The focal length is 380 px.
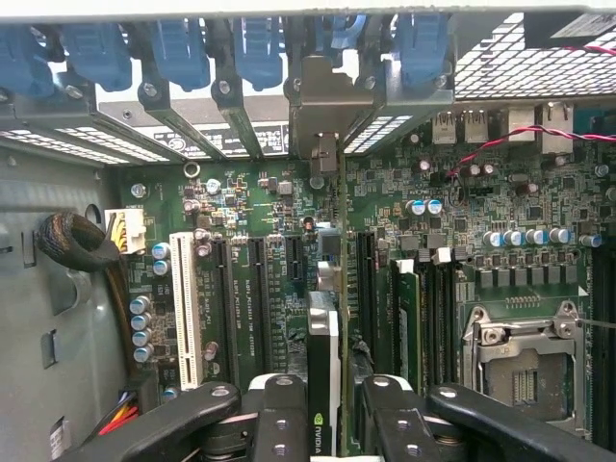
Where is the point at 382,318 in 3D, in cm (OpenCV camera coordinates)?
(4.4, 4.8, 22.2)

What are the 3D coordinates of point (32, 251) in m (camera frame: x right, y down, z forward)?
(-0.109, 0.006, 0.149)

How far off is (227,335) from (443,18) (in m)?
0.18

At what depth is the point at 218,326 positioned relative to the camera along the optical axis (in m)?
0.22

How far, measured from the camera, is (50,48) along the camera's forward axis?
0.10 m

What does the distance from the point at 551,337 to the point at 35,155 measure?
28.4cm

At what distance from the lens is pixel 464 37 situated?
11.1 cm

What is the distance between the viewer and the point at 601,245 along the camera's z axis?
22.5cm

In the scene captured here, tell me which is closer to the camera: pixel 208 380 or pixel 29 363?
pixel 29 363

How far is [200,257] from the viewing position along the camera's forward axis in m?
0.21

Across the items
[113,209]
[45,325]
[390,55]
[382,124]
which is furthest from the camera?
[113,209]

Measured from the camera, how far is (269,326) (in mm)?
219

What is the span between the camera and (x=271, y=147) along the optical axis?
0.699ft

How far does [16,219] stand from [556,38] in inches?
7.10

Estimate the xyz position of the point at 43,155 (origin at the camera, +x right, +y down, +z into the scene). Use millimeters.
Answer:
(-107, -33, 152)

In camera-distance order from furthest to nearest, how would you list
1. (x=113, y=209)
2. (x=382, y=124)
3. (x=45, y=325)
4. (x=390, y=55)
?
(x=113, y=209), (x=45, y=325), (x=382, y=124), (x=390, y=55)

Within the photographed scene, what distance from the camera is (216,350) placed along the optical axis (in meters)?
0.22

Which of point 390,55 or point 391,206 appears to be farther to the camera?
point 391,206

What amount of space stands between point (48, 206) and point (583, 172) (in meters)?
0.28

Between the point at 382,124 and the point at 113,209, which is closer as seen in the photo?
the point at 382,124

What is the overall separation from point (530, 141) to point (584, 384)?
0.16m

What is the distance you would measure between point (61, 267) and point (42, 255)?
0.043 feet

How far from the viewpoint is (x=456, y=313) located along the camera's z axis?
22.4 centimetres
